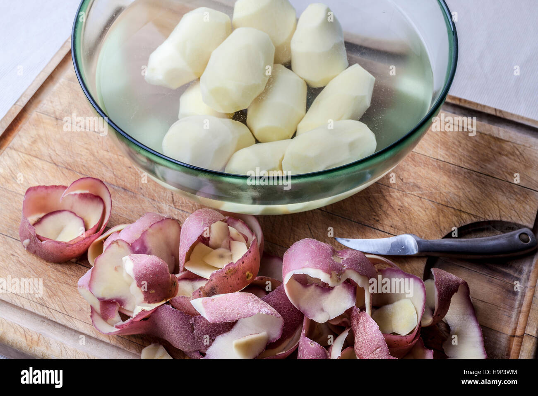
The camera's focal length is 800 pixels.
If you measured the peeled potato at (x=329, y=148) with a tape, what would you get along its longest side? 2.7 in
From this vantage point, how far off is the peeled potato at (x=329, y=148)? 22.8 in
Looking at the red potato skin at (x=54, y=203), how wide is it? 2.6 in
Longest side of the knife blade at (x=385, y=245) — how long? 2.7 in
